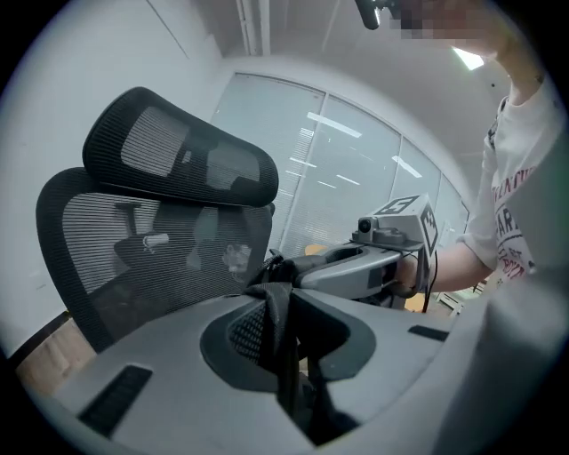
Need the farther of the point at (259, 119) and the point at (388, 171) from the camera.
The point at (388, 171).
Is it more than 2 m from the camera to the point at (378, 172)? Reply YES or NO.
NO.
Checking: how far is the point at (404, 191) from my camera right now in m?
1.37 m.
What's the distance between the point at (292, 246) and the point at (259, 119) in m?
1.39 m.
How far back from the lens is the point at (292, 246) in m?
1.43 m.
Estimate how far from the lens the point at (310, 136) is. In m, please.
1.21 m.
